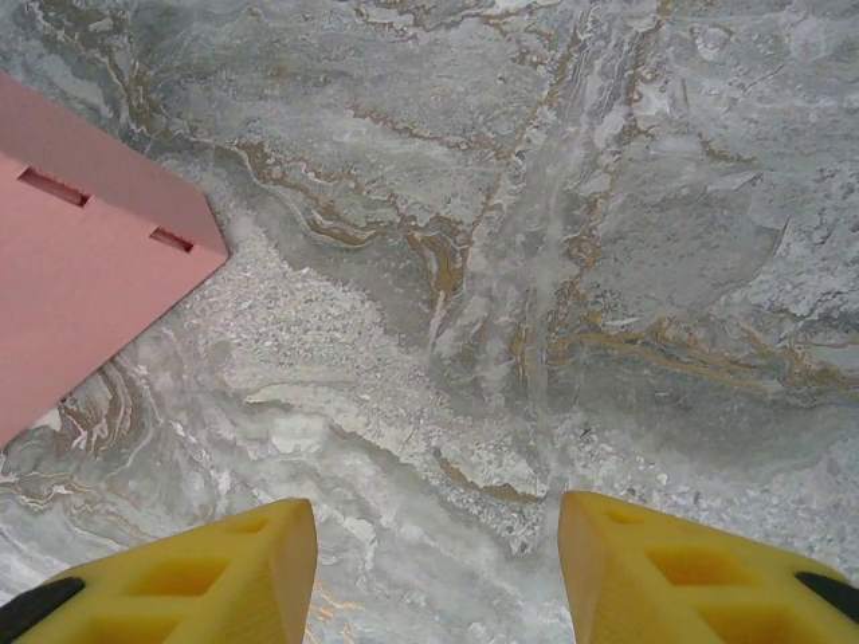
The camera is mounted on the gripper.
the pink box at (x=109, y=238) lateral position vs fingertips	Left by 4 inches.
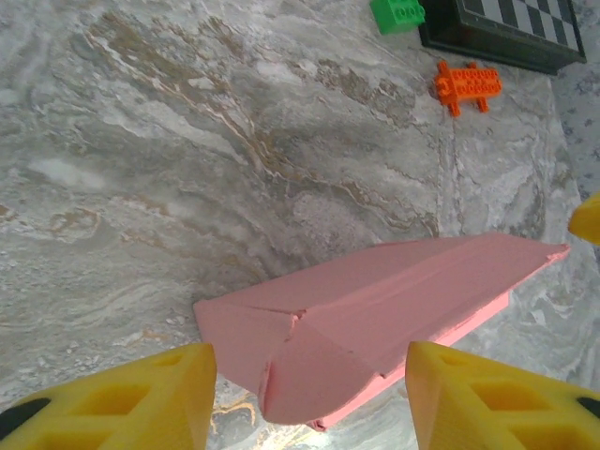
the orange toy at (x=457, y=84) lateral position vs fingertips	Right by 6 inches.
